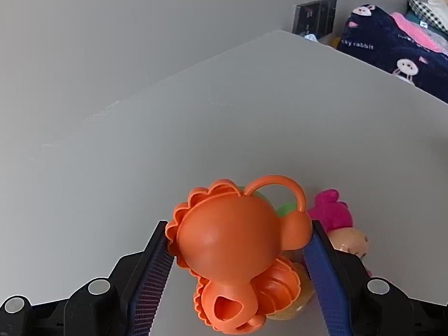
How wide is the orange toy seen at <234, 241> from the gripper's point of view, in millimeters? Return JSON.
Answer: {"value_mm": 47}
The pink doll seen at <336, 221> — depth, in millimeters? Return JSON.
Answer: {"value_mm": 165}
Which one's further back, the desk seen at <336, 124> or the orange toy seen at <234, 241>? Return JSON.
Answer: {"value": "desk"}
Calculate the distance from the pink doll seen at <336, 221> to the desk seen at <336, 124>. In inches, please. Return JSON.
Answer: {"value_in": 5.8}
